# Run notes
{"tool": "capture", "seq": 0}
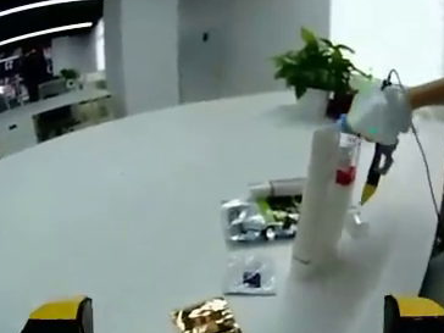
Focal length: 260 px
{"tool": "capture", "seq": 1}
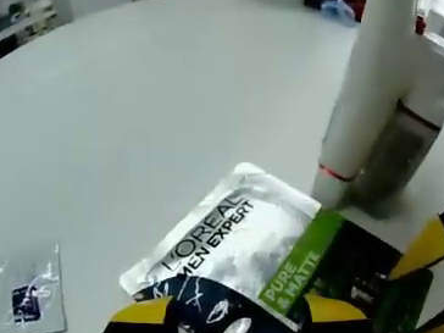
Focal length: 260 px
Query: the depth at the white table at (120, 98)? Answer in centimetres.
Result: 26.7 centimeters
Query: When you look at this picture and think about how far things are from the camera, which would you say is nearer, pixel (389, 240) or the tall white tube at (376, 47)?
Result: The tall white tube at (376, 47)
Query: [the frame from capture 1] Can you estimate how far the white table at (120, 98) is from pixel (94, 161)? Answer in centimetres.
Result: 10.3 centimeters
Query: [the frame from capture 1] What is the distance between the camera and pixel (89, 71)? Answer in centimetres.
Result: 33.6 centimeters
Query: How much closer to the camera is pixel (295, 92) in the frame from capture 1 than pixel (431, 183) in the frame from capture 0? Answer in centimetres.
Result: 21.0 centimeters
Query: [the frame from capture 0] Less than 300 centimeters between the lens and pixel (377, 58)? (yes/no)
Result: Yes
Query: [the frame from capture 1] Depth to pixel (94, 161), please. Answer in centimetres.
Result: 19.5 centimeters
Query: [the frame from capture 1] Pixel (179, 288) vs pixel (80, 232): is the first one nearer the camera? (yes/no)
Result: Yes
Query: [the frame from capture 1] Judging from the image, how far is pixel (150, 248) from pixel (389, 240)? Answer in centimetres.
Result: 15.4 centimeters
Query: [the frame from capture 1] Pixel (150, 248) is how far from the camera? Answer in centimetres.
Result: 14.2 centimeters
